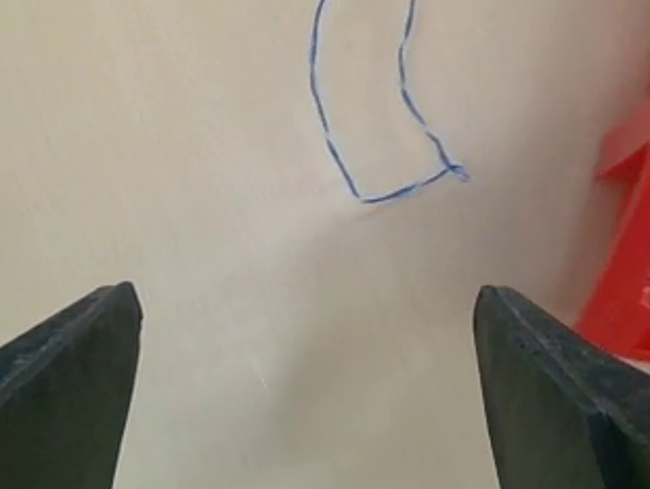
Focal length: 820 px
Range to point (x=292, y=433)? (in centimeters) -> 25.0
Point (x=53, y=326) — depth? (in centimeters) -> 12.1
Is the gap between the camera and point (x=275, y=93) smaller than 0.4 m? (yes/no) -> yes
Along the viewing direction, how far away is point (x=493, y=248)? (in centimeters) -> 24.9
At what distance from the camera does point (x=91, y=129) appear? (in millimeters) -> 265
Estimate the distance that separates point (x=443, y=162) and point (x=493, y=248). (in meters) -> 0.031
